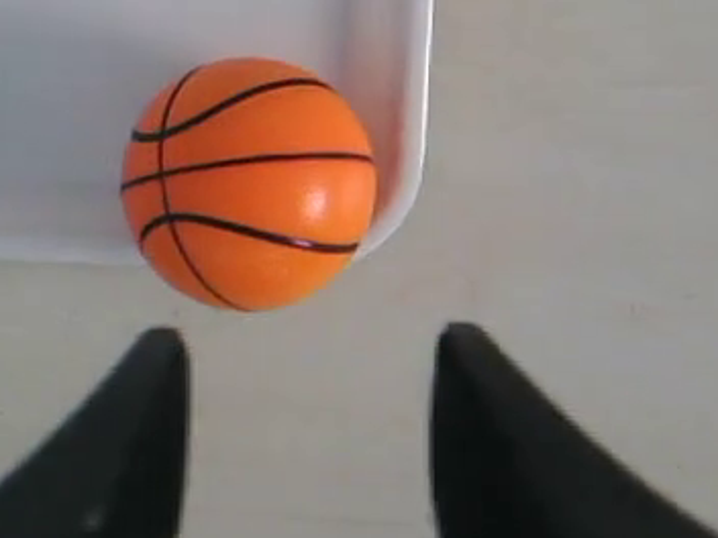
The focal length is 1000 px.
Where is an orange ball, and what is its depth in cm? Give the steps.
Location: (247, 159)
Edges: (123, 184), (374, 184)
Size in the image = 374 − 123 = 251 px
Real size ≈ 5.6 cm
Distance = focal length × real size ÷ size in the image = 1000 × 5.6 ÷ 251 = 22.3 cm
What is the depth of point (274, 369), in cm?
28.3
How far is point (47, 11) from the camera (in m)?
0.27
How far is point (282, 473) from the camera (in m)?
0.29
